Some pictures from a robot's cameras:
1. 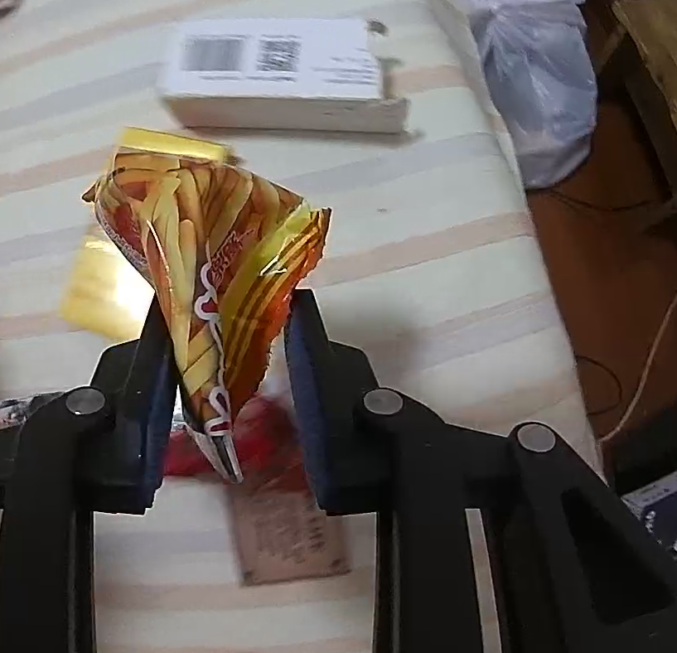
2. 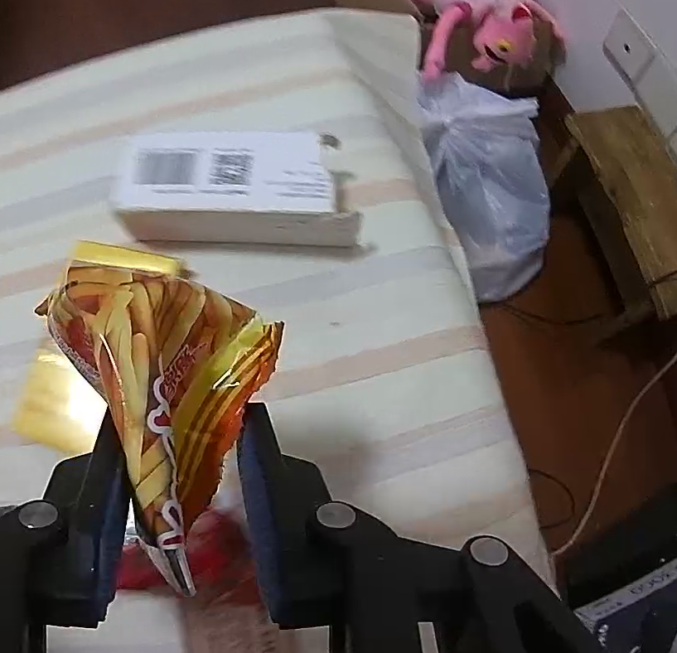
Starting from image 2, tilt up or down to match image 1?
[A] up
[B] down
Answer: B
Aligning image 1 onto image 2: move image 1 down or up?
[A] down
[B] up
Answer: A
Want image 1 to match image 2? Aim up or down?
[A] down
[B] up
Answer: B
